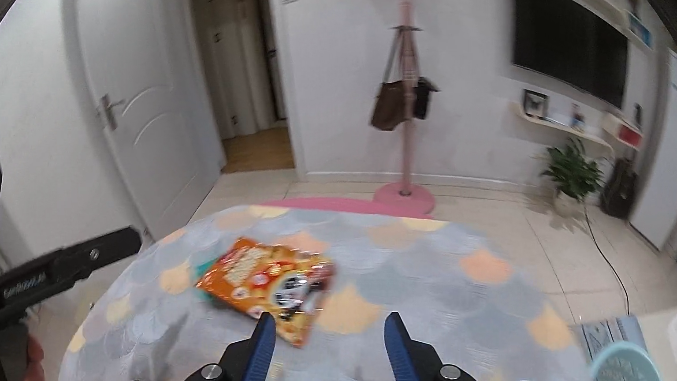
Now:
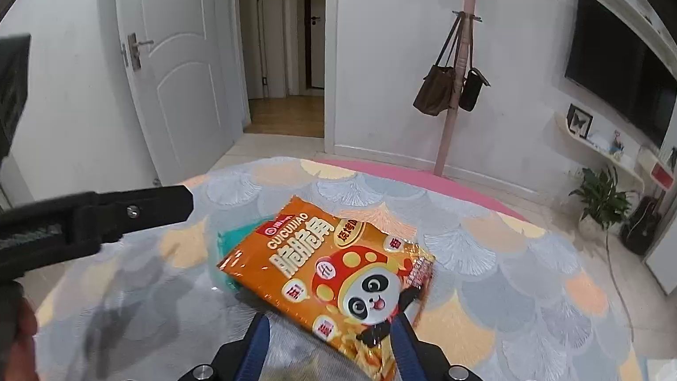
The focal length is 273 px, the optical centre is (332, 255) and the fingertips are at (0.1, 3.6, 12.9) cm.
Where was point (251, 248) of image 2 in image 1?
[214, 272]
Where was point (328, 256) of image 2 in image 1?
[260, 271]
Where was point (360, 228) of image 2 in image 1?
[281, 250]
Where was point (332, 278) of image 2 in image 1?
[263, 283]
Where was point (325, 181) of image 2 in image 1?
[266, 220]
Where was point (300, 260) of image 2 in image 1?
[243, 275]
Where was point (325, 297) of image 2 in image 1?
[259, 295]
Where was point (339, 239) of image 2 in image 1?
[267, 259]
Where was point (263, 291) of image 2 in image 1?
[223, 296]
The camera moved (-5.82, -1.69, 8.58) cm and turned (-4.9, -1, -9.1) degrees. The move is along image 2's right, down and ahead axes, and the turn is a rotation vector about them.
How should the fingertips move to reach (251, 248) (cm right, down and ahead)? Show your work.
In image 1: (214, 272)
Lens distortion: too large to triangulate
Depth by eye ≈ 14.7 cm
Right of the camera = (x - centre x) × depth / focal length = (251 - 332) × 14.7 / 273 = -4.4 cm
Down from the camera = (y - centre y) × depth / focal length = (248 - 255) × 14.7 / 273 = -0.4 cm
Offset = (right, down, depth) - fingertips = (-4.4, -0.4, 14.7) - (0.1, 3.6, 12.9) = (-4.5, -4.0, 1.8) cm
Is that point where the fingertips would close? no
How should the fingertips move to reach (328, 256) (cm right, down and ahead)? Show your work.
In image 1: (260, 271)
Lens distortion: small
Without the rotation = (260, 271) rotated by (4.9, 1, 9.1) degrees = (265, 237)
Parallax in x = 265 - 328 = -63 px
Pixels from centre = 265 - 332 = -67 px
Depth = (focal length × move right - pixels from centre × move ahead) / parallax = (273 × (-5.82) - (-67) × 8.58) / (-63) = (-1588.86 - (-574.86)) / (-63) = -1014 / (-63) = 16.1 cm
Right of the camera = (x - centre x) × depth / focal length = (328 - 332) × 16.1 / 273 = -0.2 cm
Down from the camera = (y - centre y) × depth / focal length = (256 - 255) × 16.1 / 273 = 0.1 cm
Offset = (right, down, depth) - fingertips = (-0.2, 0.1, 16.1) - (0.1, 3.6, 12.9) = (-0.3, -3.5, 3.2) cm
Is that point where the fingertips would close? no
